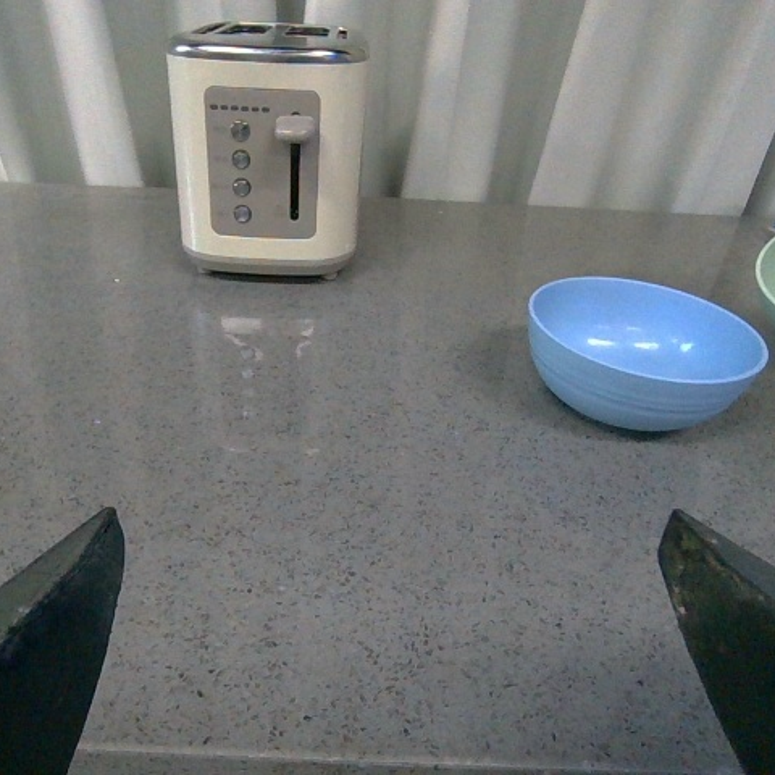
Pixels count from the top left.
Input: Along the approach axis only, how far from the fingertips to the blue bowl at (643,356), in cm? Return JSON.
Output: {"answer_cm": 30.9}
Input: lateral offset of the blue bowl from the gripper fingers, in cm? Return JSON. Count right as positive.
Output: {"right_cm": 20.5}
